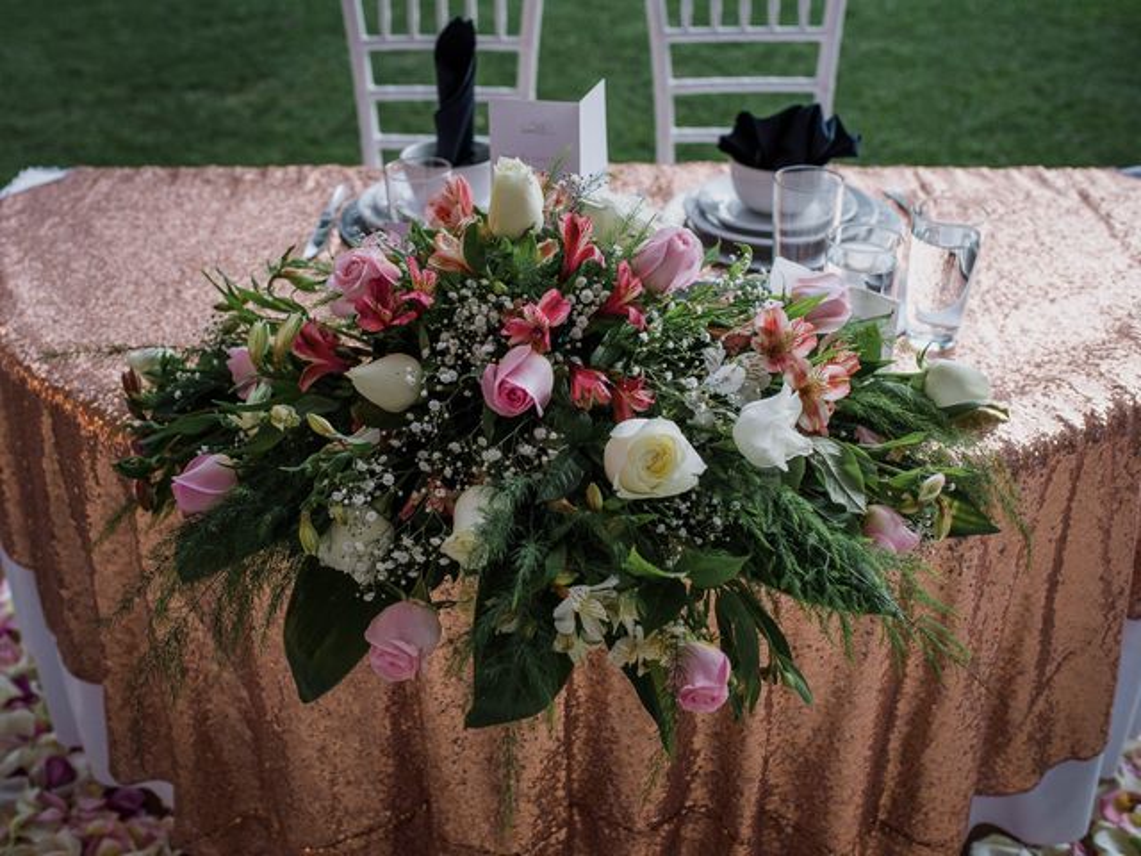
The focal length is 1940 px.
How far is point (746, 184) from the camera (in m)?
2.152
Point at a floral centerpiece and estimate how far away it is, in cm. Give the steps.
Location: (548, 460)
Endpoints: (134, 432), (983, 475)
Size in the image = √((983 − 134)² + (475 − 432)²) = 850 px
Real size ≈ 72.3 cm
Depth = focal length × real size ÷ size in the image = 1940 × 72.3 ÷ 850 = 165.0 cm
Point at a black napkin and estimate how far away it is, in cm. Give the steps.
Location: (455, 91)
Endpoints: (455, 164), (457, 18)
Size in the image = √((457 − 455)² + (164 − 18)²) = 146 px
Real size ≈ 16.5 cm
Depth = focal length × real size ÷ size in the image = 1940 × 16.5 ÷ 146 = 219.2 cm
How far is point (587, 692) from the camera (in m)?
1.874
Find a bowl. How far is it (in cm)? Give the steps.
Location: (467, 170)
Endpoints: (414, 143), (491, 181)
Size in the image = √((491 − 414)² + (181 − 143)²) = 86 px
Real size ≈ 9.6 cm
Depth = focal length × real size ÷ size in the image = 1940 × 9.6 ÷ 86 = 216.6 cm
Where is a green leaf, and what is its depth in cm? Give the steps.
Location: (325, 628)
Endpoints: (314, 699), (336, 571)
Size in the image = √((336 − 314)² + (699 − 571)²) = 130 px
Real size ≈ 11.2 cm
Depth = focal length × real size ÷ size in the image = 1940 × 11.2 ÷ 130 = 167.1 cm
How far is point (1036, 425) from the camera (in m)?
1.878
